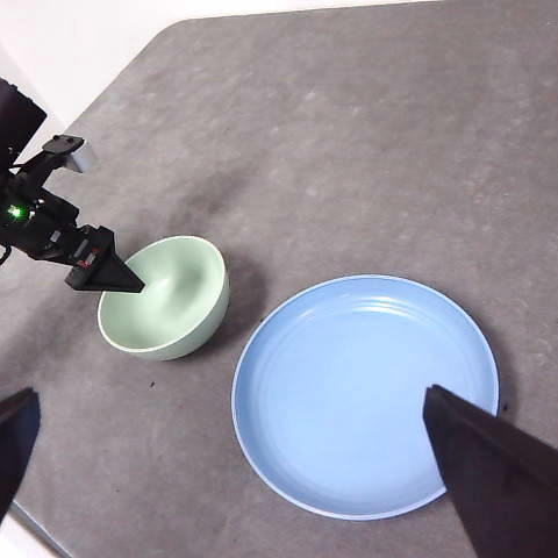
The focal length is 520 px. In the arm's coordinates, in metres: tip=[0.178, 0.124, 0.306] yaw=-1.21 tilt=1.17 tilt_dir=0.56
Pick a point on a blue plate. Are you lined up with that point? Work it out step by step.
Blue plate: pixel (334, 374)
Going straight down, the gripper lands: below the picture
Error right in the picture ~ -0.028 m
Error up in the picture ~ 0.174 m
Picture right, in the arm's axes = (cos(yaw), sin(yaw)) = (cos(-1.21), sin(-1.21)) = (0.353, -0.936)
Picture up, in the arm's axes = (-sin(yaw), cos(yaw)) = (0.936, 0.353)
Move = error right * picture right + error up * picture up = -0.028 * (0.353, -0.936) + 0.174 * (0.936, 0.353) = (0.153, 0.088) m
New position = tip + move = (0.178, 0.124) + (0.153, 0.088) = (0.331, 0.212) m
Distance to move = sqrt(0.153**2 + 0.088**2) = 0.177 m
Lined up (within 0.02 m)? 0.177 >= 0.02, so no
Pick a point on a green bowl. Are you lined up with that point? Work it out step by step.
Green bowl: pixel (164, 322)
Going straight down, the gripper lands: below the picture
Error right in the picture ~ -0.189 m
Error up in the picture ~ 0.267 m
Picture right, in the arm's axes = (cos(yaw), sin(yaw)) = (cos(-1.21), sin(-1.21)) = (0.353, -0.936)
Picture up, in the arm's axes = (-sin(yaw), cos(yaw)) = (0.936, 0.353)
Move = error right * picture right + error up * picture up = -0.189 * (0.353, -0.936) + 0.267 * (0.936, 0.353) = (0.183, 0.271) m
New position = tip + move = (0.178, 0.124) + (0.183, 0.271) = (0.361, 0.395) m
Distance to move = sqrt(0.183**2 + 0.271**2) = 0.327 m
Lined up (within 0.02 m)? 0.327 >= 0.02, so no
